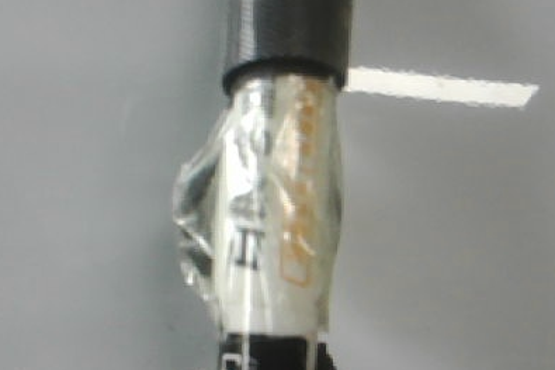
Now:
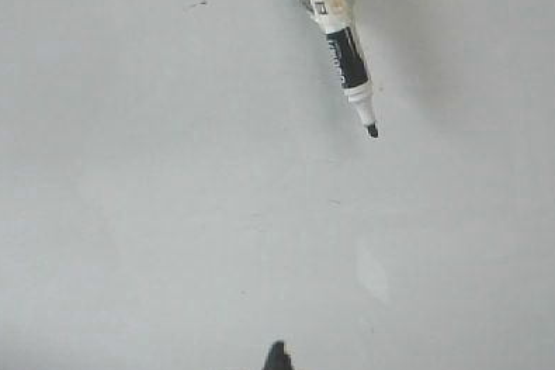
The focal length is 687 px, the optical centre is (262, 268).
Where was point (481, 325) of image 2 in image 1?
out of view
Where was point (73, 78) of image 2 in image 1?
out of view
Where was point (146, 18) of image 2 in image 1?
out of view
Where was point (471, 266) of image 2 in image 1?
out of view
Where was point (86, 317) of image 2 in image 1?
out of view
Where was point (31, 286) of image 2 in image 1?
out of view
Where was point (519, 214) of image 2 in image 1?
out of view
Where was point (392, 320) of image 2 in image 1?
out of view
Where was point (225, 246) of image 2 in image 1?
out of view
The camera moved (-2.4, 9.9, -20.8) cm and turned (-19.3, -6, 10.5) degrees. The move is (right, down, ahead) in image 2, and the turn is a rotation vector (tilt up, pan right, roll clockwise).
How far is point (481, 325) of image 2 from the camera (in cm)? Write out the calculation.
In image 1: out of view, so can't triangulate
Depth by eye ≈ 44.9 cm
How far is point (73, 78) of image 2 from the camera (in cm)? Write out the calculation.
In image 1: out of view, so can't triangulate
Depth by eye ≈ 37.0 cm
